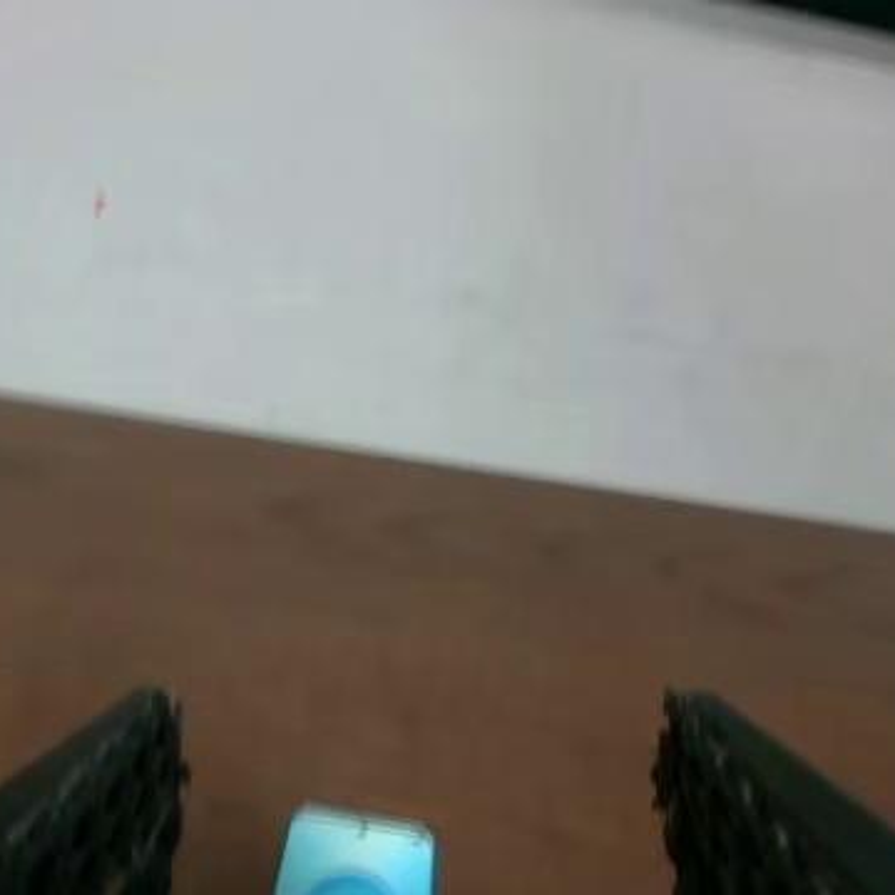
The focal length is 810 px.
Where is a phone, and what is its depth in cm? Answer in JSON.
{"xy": [351, 853], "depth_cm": 34.9}
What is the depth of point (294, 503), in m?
0.591
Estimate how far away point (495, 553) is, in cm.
58.5
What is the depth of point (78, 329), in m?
0.625
